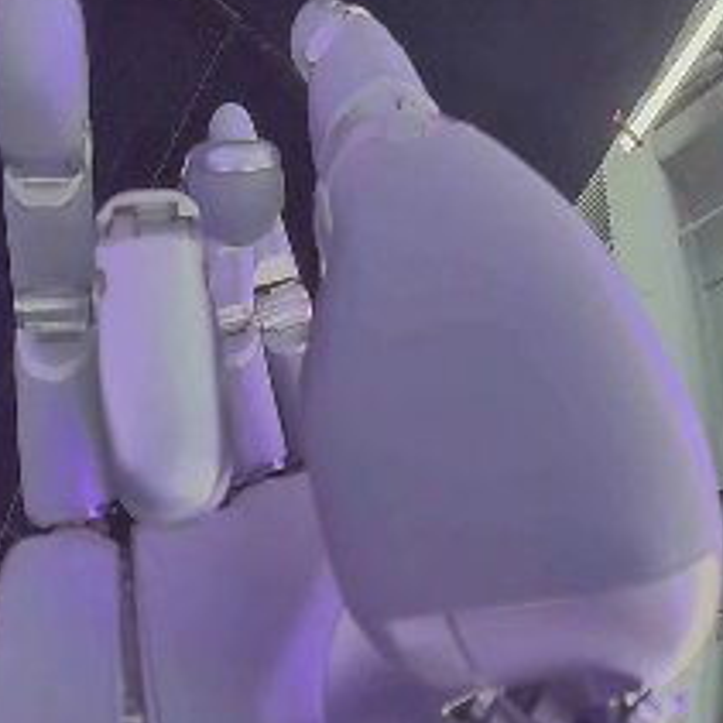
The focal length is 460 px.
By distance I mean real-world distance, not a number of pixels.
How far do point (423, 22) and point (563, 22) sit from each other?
33.1 centimetres

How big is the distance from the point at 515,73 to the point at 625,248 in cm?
135.2

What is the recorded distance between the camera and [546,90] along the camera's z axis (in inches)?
37.17

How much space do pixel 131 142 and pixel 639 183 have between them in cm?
258.0

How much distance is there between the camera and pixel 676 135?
8.417 feet

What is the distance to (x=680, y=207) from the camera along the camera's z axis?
265.8 centimetres

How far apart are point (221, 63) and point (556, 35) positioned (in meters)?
0.75

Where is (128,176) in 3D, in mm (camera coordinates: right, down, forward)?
(-409, -236, 716)

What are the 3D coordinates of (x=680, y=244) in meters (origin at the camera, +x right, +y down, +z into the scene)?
(2.012, -0.469, 2.479)

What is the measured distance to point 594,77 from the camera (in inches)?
36.33

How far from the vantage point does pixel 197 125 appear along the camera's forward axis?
78.1cm

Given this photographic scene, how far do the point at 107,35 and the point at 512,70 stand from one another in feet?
2.85

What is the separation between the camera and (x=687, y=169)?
8.696 ft

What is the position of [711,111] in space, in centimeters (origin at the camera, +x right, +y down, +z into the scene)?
(238.5, -118.2, 237.2)

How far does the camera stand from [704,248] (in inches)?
100.04

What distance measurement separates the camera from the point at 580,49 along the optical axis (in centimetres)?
88.5

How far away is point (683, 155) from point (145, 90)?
3410 mm

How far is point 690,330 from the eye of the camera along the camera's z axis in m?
2.23
